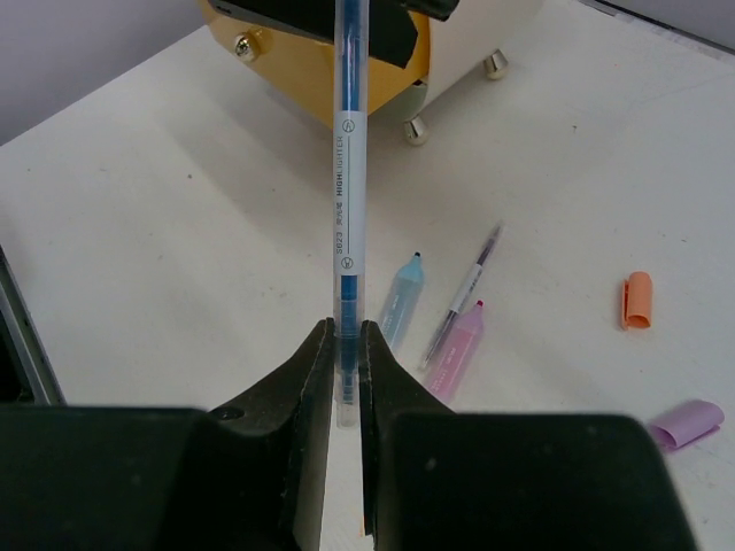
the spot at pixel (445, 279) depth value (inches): 15.3
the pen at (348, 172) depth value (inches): 5.3
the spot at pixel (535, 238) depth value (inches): 15.5
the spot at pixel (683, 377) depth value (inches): 12.6
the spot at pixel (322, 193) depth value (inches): 18.0
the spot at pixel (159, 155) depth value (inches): 20.7
